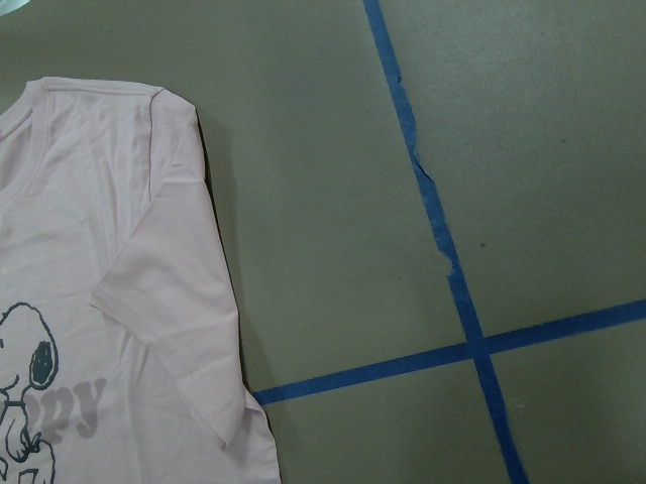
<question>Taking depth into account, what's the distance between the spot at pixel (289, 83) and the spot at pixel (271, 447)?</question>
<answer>Approx. 25.5 cm</answer>
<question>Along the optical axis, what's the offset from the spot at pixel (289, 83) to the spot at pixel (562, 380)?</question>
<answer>Approx. -7.7 cm</answer>
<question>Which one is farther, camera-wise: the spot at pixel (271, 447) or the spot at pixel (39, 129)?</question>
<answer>The spot at pixel (39, 129)</answer>
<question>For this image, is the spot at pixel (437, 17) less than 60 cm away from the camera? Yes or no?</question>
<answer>Yes</answer>
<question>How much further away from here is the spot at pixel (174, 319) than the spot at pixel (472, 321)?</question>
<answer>Approx. 6.9 cm</answer>
